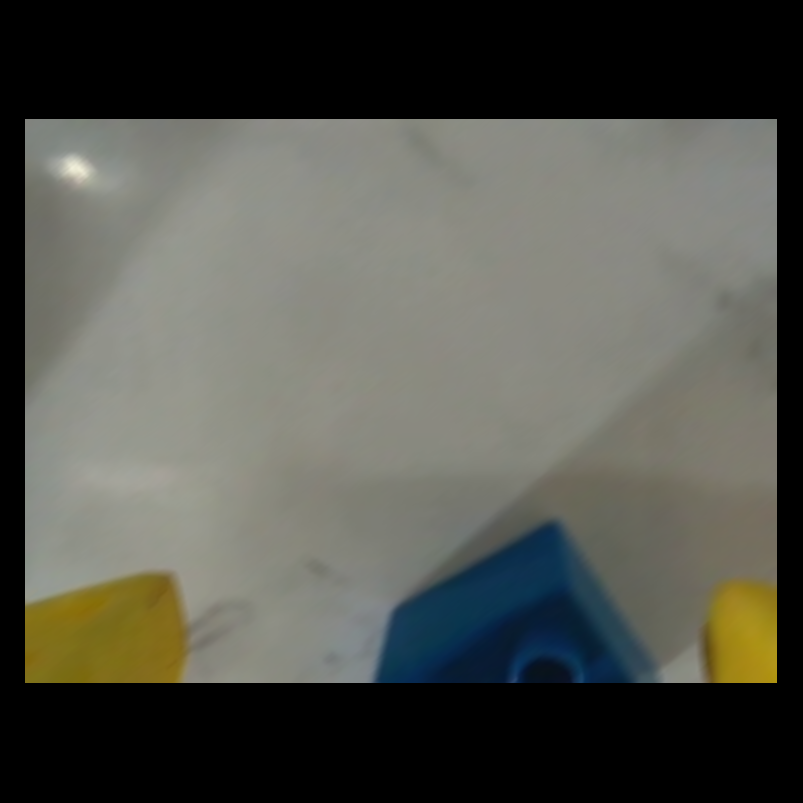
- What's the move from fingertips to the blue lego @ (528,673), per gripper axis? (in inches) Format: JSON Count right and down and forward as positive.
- {"right_in": 0.4, "down_in": 0.2, "forward_in": -0.1}
